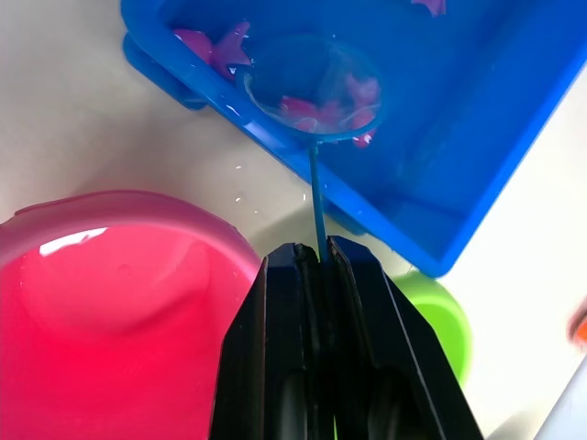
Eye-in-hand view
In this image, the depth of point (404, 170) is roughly 24.1 cm.
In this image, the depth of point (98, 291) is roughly 18.2 cm.
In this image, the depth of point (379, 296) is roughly 6.4 cm.
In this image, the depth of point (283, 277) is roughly 6.9 cm.
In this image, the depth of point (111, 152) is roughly 18.6 cm.
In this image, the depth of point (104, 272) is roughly 18.2 cm.
